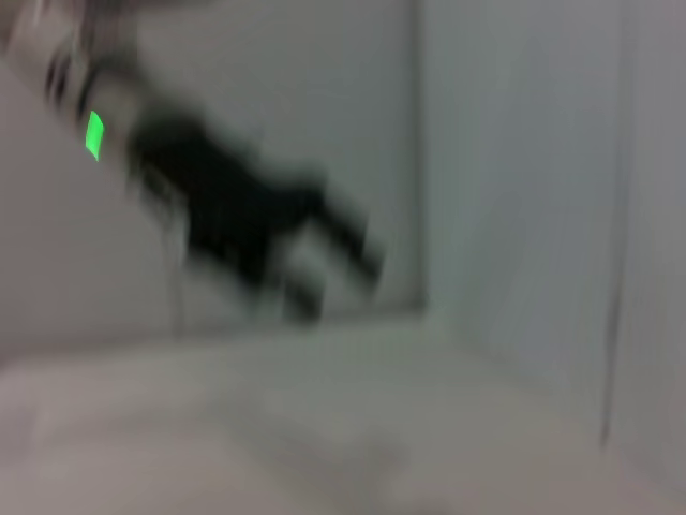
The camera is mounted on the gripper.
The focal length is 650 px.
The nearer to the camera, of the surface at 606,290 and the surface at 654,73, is the surface at 654,73.
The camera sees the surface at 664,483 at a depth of 0.578 metres.
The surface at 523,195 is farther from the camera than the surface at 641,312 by 0.157 metres.
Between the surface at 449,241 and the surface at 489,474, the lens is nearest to the surface at 489,474.
